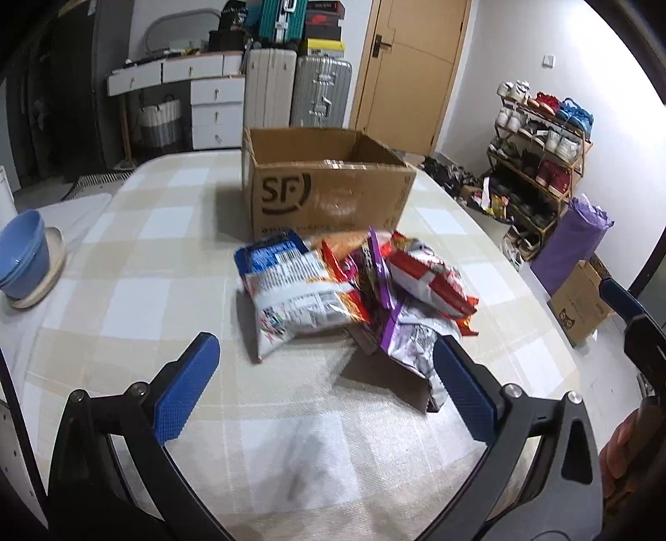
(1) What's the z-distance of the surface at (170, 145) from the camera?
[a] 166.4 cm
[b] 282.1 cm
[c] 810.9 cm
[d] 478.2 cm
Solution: a
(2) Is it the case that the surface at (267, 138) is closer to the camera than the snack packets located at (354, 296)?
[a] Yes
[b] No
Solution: b
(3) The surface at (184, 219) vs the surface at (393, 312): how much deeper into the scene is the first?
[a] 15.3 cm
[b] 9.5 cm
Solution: a
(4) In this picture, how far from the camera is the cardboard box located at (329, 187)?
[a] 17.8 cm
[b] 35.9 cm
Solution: b
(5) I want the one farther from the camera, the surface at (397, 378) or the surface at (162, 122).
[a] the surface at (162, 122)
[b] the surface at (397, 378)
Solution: a
